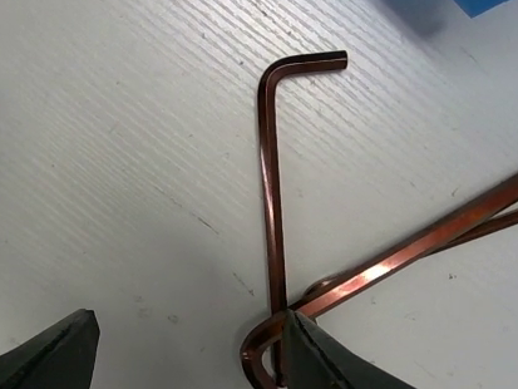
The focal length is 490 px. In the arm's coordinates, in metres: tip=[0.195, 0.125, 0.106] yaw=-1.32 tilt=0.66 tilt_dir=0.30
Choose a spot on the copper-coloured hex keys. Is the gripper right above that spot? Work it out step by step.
Copper-coloured hex keys: at (270, 197)
Where the gripper would land: (205, 257)
Error right in the image ≈ 0.030 m
Error up in the image ≈ 0.029 m
Image right, in the arm's axes = (cos(yaw), sin(yaw)) = (cos(-1.32), sin(-1.32)) = (0.248, -0.969)
Image up, in the arm's axes = (-sin(yaw), cos(yaw)) = (0.969, 0.248)
Move = error right · image right + error up · image up = 0.030 · (0.248, -0.969) + 0.029 · (0.969, 0.248) = (0.036, -0.022) m
Goal = tip + move = (0.195, 0.125) + (0.036, -0.022) = (0.231, 0.103) m
Distance to move = √(0.036² + (-0.022)²) = 0.042 m
Lined up (within 0.02 m)? 0.042 ≥ 0.02, so no
